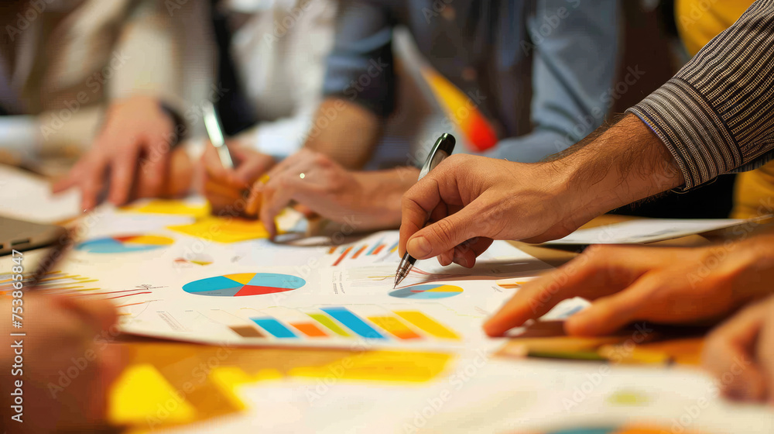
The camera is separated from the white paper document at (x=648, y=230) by 23.6 in.
